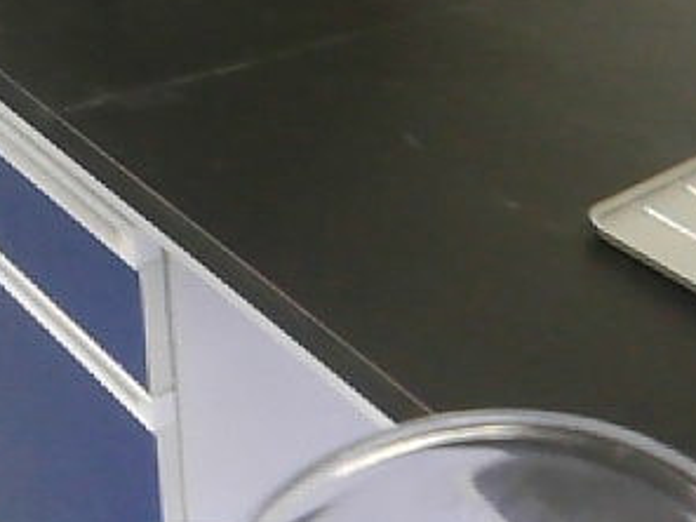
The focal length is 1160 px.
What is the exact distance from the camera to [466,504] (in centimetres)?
11.2

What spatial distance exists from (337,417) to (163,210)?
0.168m

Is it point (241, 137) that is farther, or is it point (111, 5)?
point (111, 5)

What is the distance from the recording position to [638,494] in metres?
0.107

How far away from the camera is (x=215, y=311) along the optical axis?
2.652 ft

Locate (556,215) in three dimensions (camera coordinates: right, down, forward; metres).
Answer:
(0.133, -0.030, 0.744)

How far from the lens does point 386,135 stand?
2.729 feet

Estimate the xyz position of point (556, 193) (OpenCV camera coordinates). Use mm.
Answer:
(138, -45, 768)

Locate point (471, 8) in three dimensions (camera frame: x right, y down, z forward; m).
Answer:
(0.109, -0.222, 1.033)

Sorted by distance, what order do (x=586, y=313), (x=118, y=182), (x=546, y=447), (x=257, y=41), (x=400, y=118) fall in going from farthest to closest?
(x=257, y=41) → (x=400, y=118) → (x=118, y=182) → (x=586, y=313) → (x=546, y=447)

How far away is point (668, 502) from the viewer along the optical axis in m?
0.106

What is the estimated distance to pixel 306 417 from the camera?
0.752 m

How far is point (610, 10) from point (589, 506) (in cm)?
99.3

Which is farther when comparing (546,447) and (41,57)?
(41,57)

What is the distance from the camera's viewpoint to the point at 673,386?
598 mm

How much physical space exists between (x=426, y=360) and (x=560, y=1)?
548 mm

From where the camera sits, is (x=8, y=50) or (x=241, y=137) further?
(x=8, y=50)

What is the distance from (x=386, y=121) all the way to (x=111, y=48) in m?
0.220

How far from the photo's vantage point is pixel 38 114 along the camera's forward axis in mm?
845

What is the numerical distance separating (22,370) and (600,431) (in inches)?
42.59

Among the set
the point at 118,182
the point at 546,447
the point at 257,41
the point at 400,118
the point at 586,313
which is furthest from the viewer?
the point at 257,41

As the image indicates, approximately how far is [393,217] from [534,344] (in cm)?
15.1

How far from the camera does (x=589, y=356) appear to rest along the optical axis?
0.618 metres
